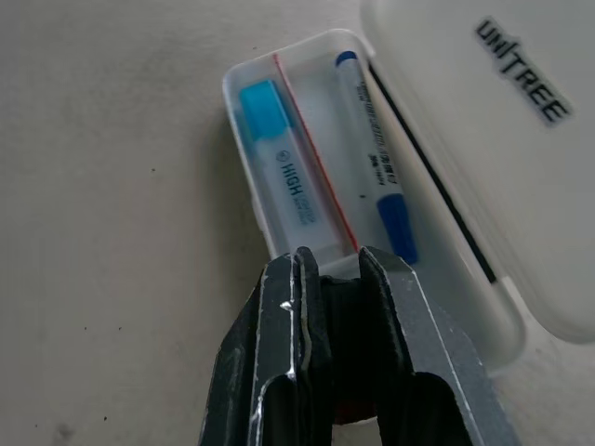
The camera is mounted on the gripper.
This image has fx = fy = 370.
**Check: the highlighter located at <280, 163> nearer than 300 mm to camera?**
yes

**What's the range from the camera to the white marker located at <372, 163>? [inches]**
7.0 in

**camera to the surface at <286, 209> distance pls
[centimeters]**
17.4 cm

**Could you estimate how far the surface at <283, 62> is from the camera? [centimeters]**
20.8 cm

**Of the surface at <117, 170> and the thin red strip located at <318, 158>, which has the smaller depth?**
the thin red strip located at <318, 158>

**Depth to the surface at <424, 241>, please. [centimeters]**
16.2 cm

